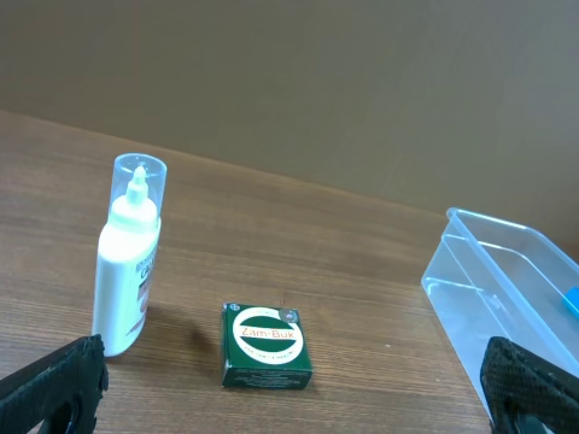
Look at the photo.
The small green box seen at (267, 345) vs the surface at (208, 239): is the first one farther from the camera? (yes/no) No
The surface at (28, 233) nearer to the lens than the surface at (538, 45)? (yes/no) Yes
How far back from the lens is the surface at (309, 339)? 345 millimetres
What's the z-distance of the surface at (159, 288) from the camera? 346 millimetres
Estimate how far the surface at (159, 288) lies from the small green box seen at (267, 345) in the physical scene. 117 millimetres
